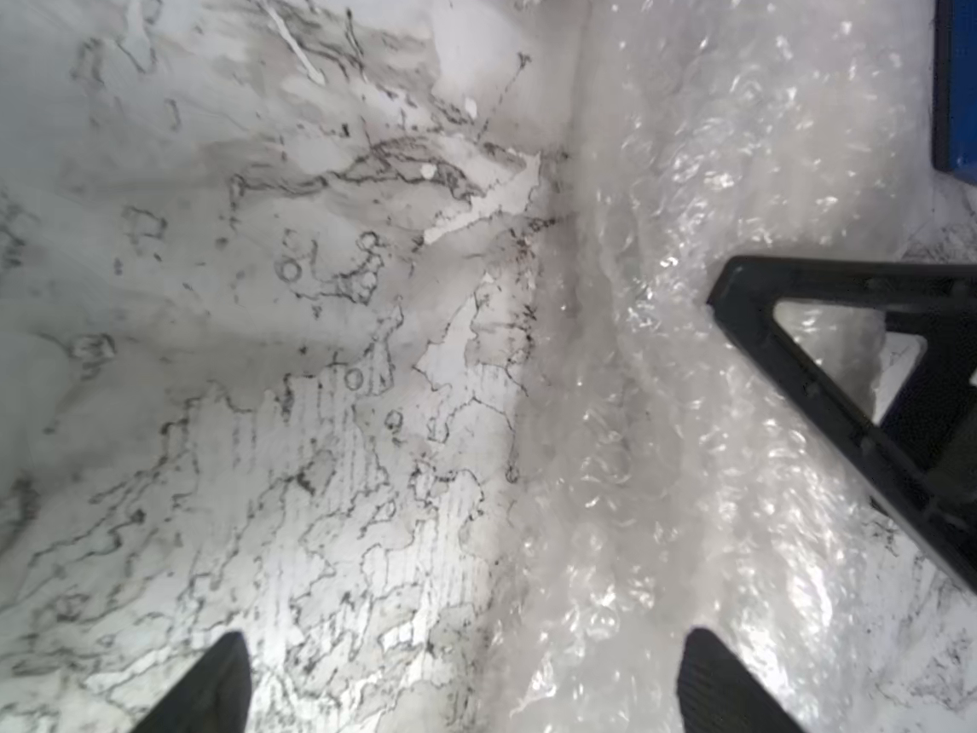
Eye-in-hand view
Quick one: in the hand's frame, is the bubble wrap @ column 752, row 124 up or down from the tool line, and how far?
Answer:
up by 64 millimetres
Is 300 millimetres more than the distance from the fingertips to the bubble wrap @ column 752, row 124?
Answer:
yes
